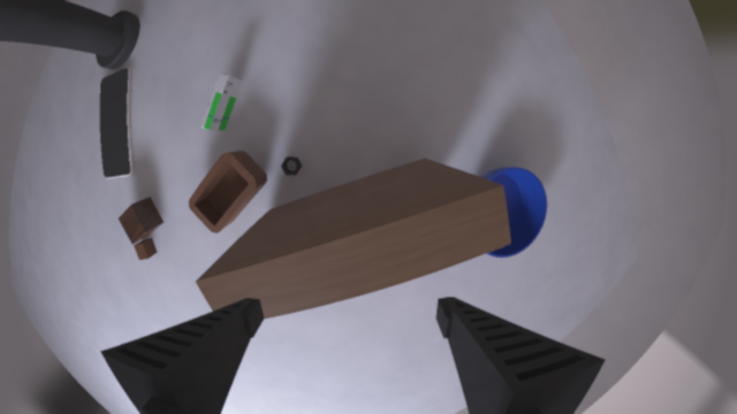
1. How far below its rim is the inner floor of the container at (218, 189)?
Roughly 2.9 cm.
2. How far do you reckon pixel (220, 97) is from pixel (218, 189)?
Roughly 10.7 cm.
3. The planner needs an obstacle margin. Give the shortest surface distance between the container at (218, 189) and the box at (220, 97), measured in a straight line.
Roughly 2.9 cm.
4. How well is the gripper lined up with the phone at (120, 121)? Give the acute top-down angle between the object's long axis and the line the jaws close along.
Roughly 89°.
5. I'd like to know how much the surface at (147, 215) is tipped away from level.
Roughly 90°.
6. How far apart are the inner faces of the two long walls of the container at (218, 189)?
Roughly 3.5 cm.
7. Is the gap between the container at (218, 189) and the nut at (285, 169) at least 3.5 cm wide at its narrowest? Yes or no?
No.
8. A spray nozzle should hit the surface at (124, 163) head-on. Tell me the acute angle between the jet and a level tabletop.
Roughly 88°.
